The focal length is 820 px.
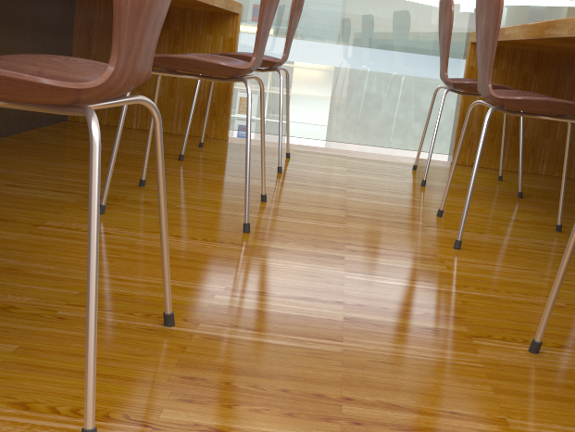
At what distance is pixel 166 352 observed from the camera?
1210mm

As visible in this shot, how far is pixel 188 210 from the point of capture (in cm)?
216

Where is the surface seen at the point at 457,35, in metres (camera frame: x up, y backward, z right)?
(0.82, -3.71, 0.78)

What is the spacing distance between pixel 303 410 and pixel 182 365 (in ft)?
0.65

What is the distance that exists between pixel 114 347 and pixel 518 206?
1.94 metres

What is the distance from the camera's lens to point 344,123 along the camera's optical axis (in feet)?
12.4

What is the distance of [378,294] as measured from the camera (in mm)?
1617

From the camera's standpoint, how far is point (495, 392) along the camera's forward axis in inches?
47.3

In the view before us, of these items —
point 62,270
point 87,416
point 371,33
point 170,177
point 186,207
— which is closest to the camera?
point 87,416

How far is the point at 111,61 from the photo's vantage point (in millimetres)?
949

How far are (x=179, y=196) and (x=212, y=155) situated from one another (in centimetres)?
88

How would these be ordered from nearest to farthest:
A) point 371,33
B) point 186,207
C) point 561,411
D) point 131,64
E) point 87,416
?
1. point 87,416
2. point 131,64
3. point 561,411
4. point 186,207
5. point 371,33

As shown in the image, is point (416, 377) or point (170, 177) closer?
point (416, 377)

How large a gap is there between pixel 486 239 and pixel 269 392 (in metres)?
1.26

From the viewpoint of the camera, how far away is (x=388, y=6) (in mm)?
3679

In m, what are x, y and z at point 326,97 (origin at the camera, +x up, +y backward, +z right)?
(0.54, -3.76, 0.18)

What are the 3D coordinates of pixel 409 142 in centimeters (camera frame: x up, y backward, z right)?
(34, -381, 57)

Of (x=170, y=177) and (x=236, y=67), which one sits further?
(x=170, y=177)

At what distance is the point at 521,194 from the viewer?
9.86 ft

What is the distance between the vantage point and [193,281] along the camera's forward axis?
1.57 meters

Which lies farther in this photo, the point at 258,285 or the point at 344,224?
the point at 344,224

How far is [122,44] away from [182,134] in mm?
2748

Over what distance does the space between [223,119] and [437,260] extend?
1909 millimetres
